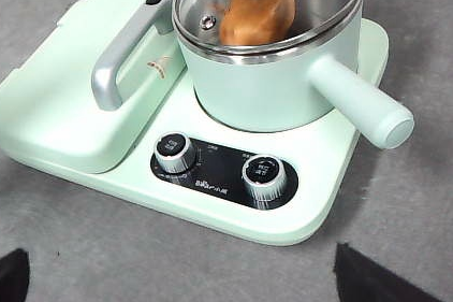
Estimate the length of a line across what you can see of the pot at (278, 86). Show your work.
True size ≈ 14.1 cm
Opposite edges: (195, 86), (358, 33)
Apparent size = √((358 − 195)² + (86 − 33)²) = 171 px
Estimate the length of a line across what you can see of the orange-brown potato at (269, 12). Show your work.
True size ≈ 6.8 cm
Opposite edges: (222, 20), (295, 8)
Apparent size = √((295 − 222)² + (20 − 8)²) = 74 px
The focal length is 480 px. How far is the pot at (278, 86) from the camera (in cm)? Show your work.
Distance = focal length × true size / apparent size = 480 × 14.1 / 171 = 39.6 cm
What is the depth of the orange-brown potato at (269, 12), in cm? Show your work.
Distance = focal length × true size / apparent size = 480 × 6.8 / 74 = 44.1 cm
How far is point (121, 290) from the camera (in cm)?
43.0
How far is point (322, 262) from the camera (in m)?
0.398
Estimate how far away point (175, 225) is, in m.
0.458
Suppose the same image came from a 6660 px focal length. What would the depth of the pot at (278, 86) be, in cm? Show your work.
Distance = focal length × true size / apparent size = 6660 × 14.1 / 171 = 549.2 cm
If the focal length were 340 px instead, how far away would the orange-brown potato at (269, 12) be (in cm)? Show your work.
Distance = focal length × true size / apparent size = 340 × 6.8 / 74 = 31.2 cm
